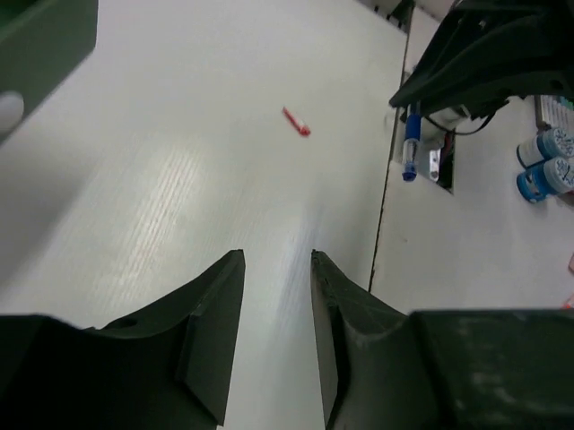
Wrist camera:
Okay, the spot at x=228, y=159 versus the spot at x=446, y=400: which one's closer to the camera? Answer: The spot at x=446, y=400.
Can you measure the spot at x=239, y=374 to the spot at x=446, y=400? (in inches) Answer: Around 14 inches.
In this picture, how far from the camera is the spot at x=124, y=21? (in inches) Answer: Around 17 inches.
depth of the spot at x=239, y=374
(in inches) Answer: Around 14 inches.
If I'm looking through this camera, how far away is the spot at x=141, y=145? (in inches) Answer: Around 15 inches.
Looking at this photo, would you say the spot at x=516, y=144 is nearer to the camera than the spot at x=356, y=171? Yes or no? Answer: No.
